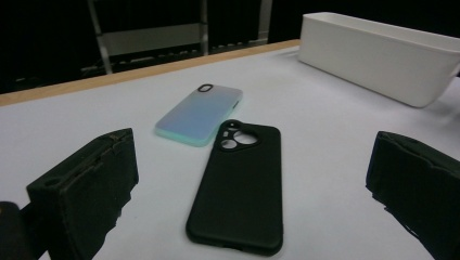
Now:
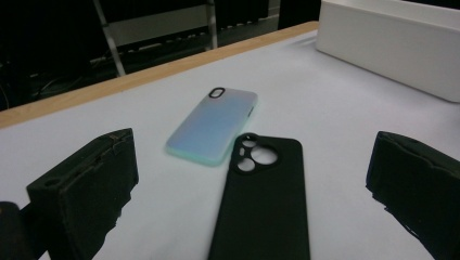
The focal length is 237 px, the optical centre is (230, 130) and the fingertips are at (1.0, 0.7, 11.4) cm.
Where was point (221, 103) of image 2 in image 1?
[209, 96]
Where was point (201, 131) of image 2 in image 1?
[189, 117]
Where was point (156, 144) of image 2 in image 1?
[146, 127]
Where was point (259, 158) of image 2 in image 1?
[241, 141]
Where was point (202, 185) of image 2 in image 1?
[188, 162]
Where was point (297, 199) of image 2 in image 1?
[274, 173]
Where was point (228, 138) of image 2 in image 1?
[214, 123]
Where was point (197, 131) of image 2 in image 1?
[186, 117]
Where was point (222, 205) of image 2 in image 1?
[205, 175]
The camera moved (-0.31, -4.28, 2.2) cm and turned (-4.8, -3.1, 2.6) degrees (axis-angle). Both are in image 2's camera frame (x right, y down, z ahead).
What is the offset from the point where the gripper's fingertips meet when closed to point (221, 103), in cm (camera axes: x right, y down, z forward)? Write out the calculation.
Same point in image 1: (209, 96)
Lens distortion: small
With the camera's turn undone = (209, 96) rotated by (4.8, 3.1, -2.6) degrees = (220, 76)
Parallax in y = 76 - 103 = -27 px
Pixels from centre = 76 - 130 = -54 px
Depth = (focal length × move down - pixels from centre × move ahead) / parallax = (237 × (-4.28) - (-54) × 2.2) / (-27) = (-1014.36 - (-118.8)) / (-27) = -895.56 / (-27) = 33.2 cm
Right of the camera ≈ -1.1 cm
Down from the camera ≈ -3.8 cm
Offset = (right, down, depth) - fingertips = (-1.1, -3.8, 33.2) - (1.0, 0.7, 11.4) = (-2.1, -4.5, 21.8) cm
Between the fingers? no
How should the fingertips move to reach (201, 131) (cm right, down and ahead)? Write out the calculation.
Same point in image 1: (189, 117)
Lens distortion: small
With the camera's turn undone = (189, 117) rotated by (4.8, 3.1, -2.6) degrees = (201, 99)
Parallax in y = 99 - 131 = -32 px
Pixels from centre = 99 - 130 = -31 px
Depth = (focal length × move down - pixels from centre × move ahead) / parallax = (237 × (-4.28) - (-31) × 2.2) / (-32) = (-1014.36 - (-68.2)) / (-32) = -946.16 / (-32) = 29.6 cm
Right of the camera = (x - centre x) × depth / focal length = (201 - 230) × 29.6 / 237 = -3.6 cm
Down from the camera = (y - centre y) × depth / focal length = (131 - 130) × 29.6 / 237 = 0.1 cm
Offset = (right, down, depth) - fingertips = (-3.6, 0.1, 29.6) - (1.0, 0.7, 11.4) = (-4.6, -0.6, 18.2) cm
Between the fingers? no
